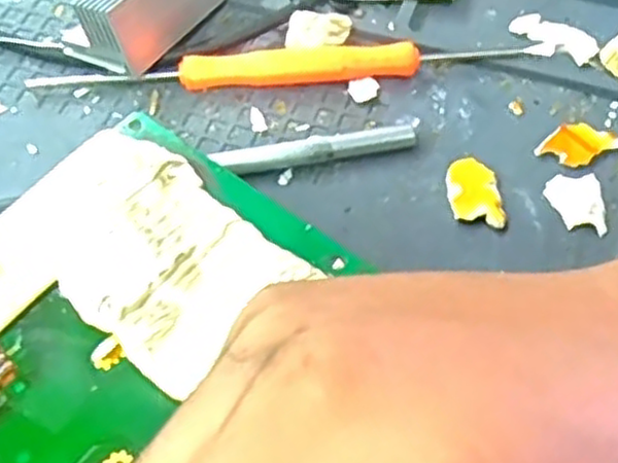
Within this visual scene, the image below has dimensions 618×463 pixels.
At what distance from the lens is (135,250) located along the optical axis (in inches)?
6.80

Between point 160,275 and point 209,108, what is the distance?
9.5cm

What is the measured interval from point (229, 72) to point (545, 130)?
0.104 meters

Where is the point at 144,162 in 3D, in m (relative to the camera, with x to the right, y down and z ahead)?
(-0.040, -0.017, 0.186)

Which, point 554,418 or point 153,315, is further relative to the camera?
point 153,315

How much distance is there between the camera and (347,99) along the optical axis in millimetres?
251

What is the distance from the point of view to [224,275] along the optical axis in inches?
6.68

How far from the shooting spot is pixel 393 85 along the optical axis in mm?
253

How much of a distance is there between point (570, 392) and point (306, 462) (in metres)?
0.031

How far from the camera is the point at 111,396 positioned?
158 mm

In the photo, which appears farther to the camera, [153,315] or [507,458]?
[153,315]

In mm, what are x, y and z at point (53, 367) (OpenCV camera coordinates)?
(-54, 29, 162)

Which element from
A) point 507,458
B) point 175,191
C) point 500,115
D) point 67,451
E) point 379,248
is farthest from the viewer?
point 500,115

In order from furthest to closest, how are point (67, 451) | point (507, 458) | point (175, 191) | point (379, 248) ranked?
1. point (379, 248)
2. point (175, 191)
3. point (67, 451)
4. point (507, 458)

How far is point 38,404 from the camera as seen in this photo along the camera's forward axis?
6.22 inches

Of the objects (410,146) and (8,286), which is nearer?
(8,286)

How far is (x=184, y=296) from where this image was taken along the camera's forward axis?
0.167m

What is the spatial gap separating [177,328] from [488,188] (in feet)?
0.362

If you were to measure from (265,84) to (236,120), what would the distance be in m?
0.016

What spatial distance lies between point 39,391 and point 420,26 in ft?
0.584

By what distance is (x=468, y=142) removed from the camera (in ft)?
0.787

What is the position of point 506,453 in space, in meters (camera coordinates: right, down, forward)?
(0.019, 0.021, 0.073)

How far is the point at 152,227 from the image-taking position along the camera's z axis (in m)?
0.176
